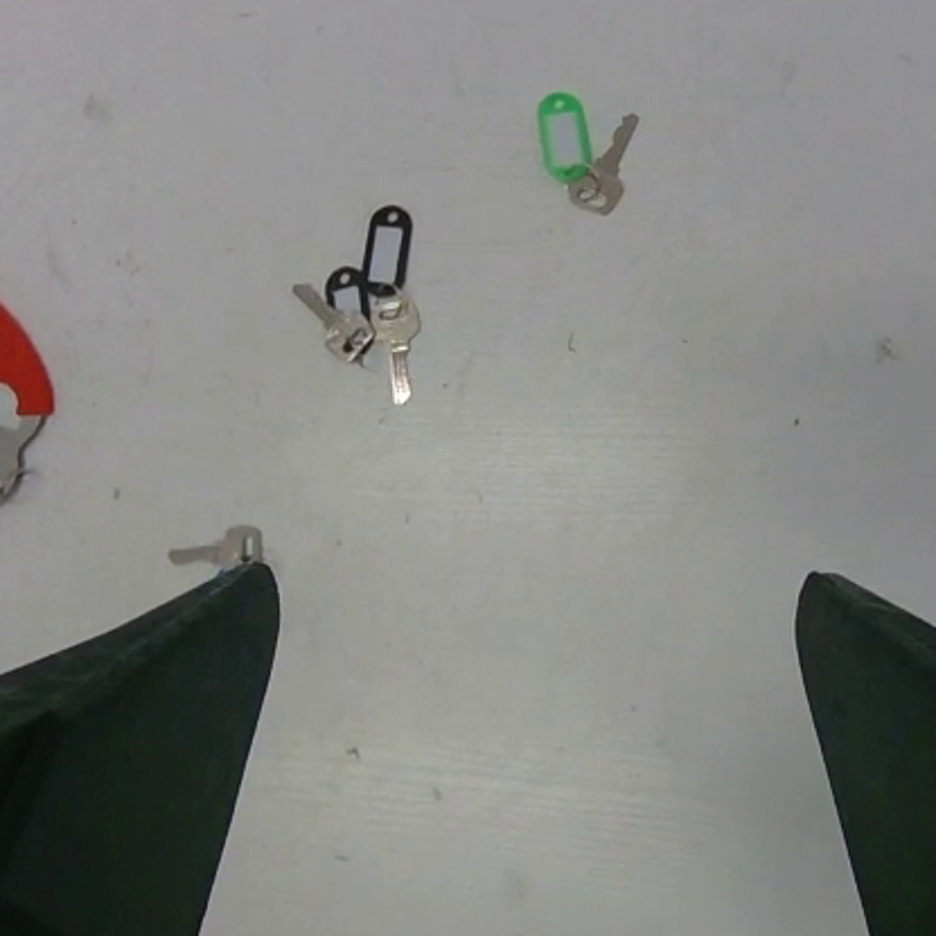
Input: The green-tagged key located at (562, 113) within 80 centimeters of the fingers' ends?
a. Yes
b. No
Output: a. Yes
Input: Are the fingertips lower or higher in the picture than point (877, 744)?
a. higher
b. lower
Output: a. higher
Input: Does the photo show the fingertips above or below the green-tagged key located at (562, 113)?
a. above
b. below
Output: b. below
